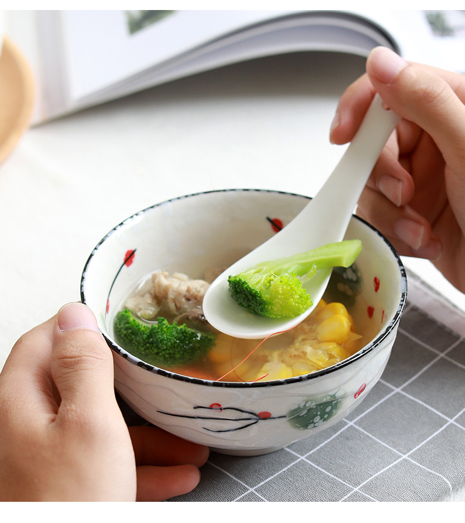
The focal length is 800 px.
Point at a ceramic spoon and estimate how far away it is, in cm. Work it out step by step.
Location: (305, 230)
Endpoints: (228, 333), (395, 114)
Size in the image = √((395 - 228)² + (333 - 114)²) = 275 px
Actual size ≈ 10.5 cm
Depth = focal length · actual size / size in the image = 800 · 10.5 / 275 = 30.5 cm
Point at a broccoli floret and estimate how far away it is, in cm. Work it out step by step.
Location: (285, 280)
Endpoints: (238, 303), (361, 245)
Size in the image = √((361 - 238)² + (303 - 245)²) = 136 px
Actual size ≈ 4.8 cm
Depth = focal length · actual size / size in the image = 800 · 4.8 / 136 = 28.2 cm
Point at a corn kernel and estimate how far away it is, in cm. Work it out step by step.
Location: (275, 370)
Endpoints: (258, 371), (291, 370)
Size in the image = √((291 - 258)² + (371 - 370)²) = 33 px
Actual size ≈ 1.1 cm
Depth = focal length · actual size / size in the image = 800 · 1.1 / 33 = 26.7 cm
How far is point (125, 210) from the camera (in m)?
0.43
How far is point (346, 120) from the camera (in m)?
0.35
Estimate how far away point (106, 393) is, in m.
0.24
